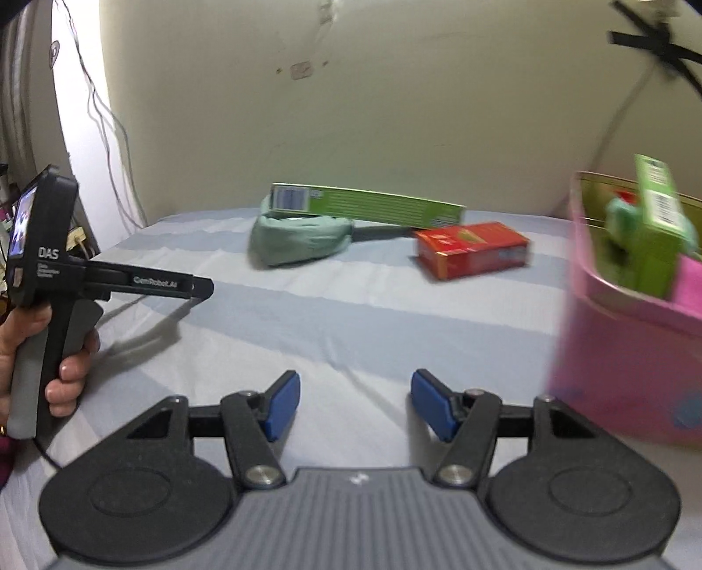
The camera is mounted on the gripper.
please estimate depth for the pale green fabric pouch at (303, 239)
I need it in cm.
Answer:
29.6 cm, roughly.
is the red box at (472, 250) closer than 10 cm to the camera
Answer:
No.
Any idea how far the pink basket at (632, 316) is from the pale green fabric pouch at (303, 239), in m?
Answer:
That's roughly 0.265 m.
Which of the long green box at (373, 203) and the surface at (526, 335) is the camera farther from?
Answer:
The long green box at (373, 203), I'd say.
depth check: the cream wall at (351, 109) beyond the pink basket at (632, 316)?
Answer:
Yes.
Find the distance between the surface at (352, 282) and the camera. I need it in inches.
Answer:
Close to 9.9 in.
